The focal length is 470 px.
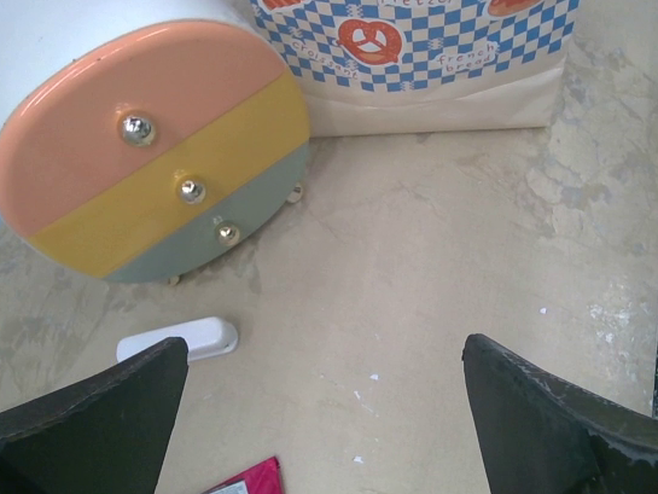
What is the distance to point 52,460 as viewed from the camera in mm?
80

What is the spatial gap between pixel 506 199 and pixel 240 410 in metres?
0.33

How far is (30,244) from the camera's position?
33.5 centimetres

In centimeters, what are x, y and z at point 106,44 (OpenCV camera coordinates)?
(-12.5, -11.4, 27.3)

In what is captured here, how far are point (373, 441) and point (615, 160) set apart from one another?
366mm

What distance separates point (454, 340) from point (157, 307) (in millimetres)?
298

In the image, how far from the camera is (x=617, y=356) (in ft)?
1.28

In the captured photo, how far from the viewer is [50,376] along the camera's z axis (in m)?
0.48

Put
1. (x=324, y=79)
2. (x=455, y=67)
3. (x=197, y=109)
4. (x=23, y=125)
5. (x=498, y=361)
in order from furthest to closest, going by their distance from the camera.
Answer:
1. (x=324, y=79)
2. (x=455, y=67)
3. (x=197, y=109)
4. (x=23, y=125)
5. (x=498, y=361)

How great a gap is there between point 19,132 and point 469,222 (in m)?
0.37

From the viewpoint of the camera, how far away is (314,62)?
420mm

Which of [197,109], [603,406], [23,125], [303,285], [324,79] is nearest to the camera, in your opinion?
[603,406]

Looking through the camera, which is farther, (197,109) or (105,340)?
(105,340)

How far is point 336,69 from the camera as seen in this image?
41.7 cm

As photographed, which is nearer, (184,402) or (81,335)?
(184,402)

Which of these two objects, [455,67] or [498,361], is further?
[455,67]

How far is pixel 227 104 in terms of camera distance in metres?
0.34

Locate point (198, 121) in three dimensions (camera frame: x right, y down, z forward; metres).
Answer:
(-0.090, -0.087, 0.335)

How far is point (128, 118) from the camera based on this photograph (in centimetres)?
29.8

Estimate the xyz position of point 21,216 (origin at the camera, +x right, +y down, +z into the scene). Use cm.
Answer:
(-20.1, -1.9, 31.4)

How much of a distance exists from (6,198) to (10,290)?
0.931 feet

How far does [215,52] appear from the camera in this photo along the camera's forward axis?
1.006 ft

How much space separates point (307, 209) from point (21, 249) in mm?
334
